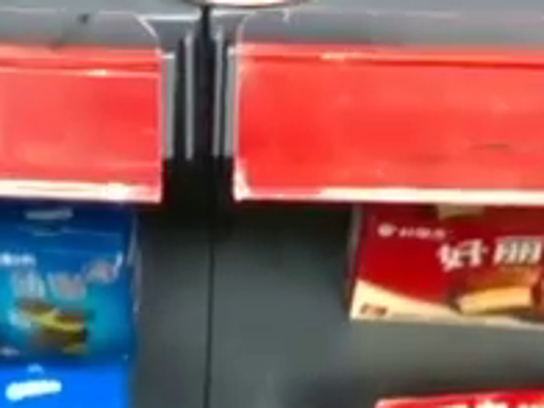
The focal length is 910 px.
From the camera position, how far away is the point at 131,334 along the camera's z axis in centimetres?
57.9

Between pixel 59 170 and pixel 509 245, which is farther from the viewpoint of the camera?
pixel 509 245

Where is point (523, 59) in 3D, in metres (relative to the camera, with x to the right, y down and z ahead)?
(0.061, -0.036, 0.229)

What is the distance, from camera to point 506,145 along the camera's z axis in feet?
0.776

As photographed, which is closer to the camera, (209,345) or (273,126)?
(273,126)

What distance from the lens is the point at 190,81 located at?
0.232 meters

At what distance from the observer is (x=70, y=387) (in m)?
0.462

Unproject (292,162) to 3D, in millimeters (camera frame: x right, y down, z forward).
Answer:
(5, -11, 236)

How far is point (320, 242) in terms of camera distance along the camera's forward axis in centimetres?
67.7

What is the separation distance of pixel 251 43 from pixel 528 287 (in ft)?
1.426

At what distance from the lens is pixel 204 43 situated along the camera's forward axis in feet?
0.763

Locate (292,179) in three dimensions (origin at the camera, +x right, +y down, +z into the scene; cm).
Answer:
(0.5, -0.7, 23.8)

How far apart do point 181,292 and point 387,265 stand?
0.148m

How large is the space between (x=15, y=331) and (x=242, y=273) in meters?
0.169

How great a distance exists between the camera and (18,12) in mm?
226

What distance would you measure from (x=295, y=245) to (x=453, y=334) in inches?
5.04

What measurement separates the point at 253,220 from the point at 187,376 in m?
0.135

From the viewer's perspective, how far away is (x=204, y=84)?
0.772 feet

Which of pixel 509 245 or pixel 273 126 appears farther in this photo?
pixel 509 245

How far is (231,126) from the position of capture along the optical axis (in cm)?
23.5

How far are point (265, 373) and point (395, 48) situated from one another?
0.416 m
